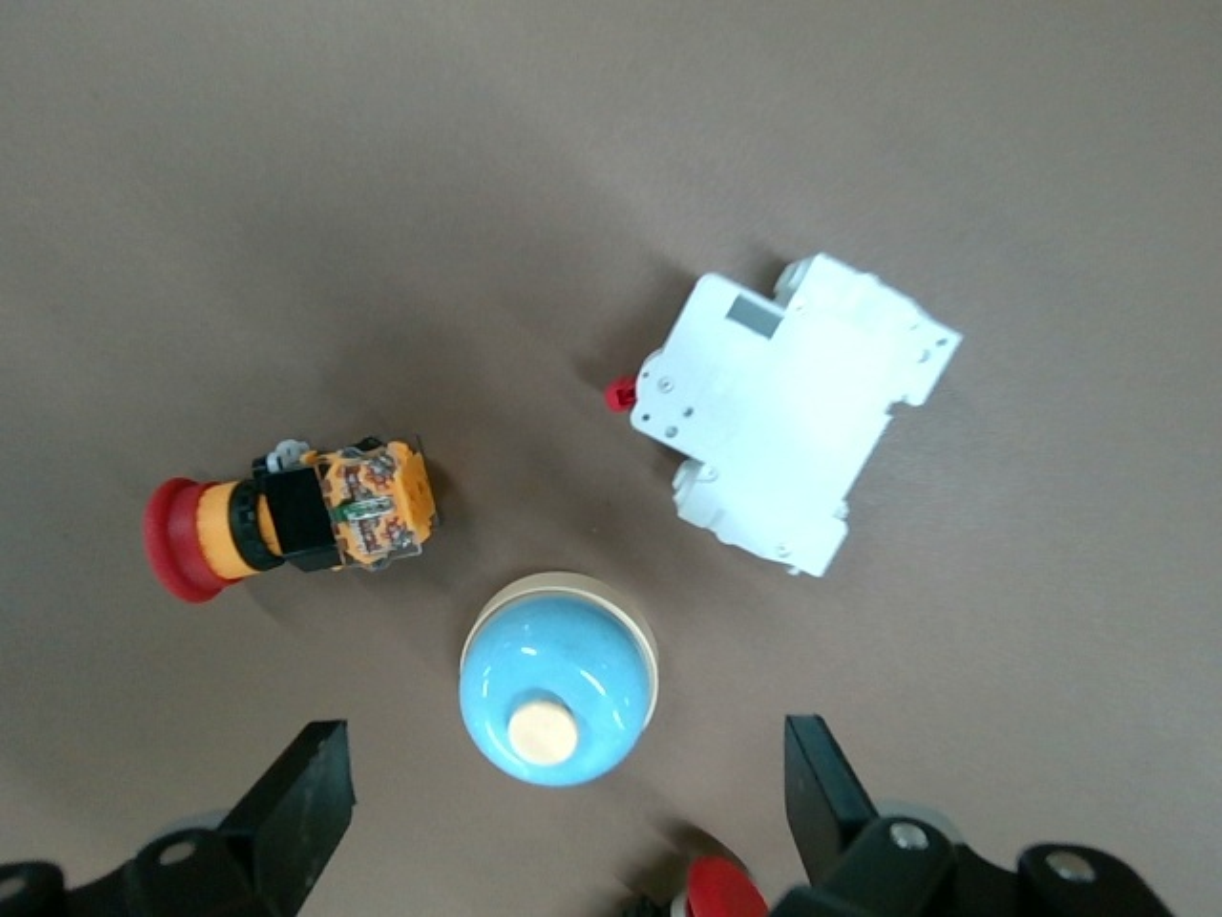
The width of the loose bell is 60 mm.
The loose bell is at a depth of 210 mm.
